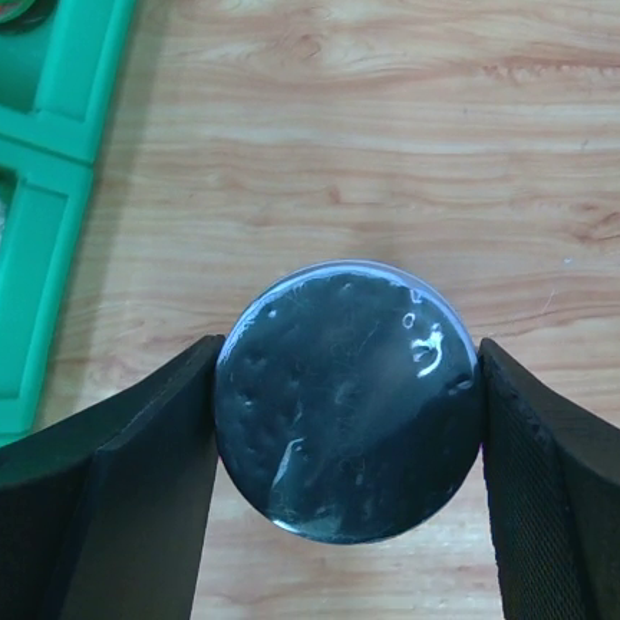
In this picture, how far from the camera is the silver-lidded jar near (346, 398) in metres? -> 0.12 metres from the camera.
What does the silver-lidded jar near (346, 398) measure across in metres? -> About 0.05 metres across.
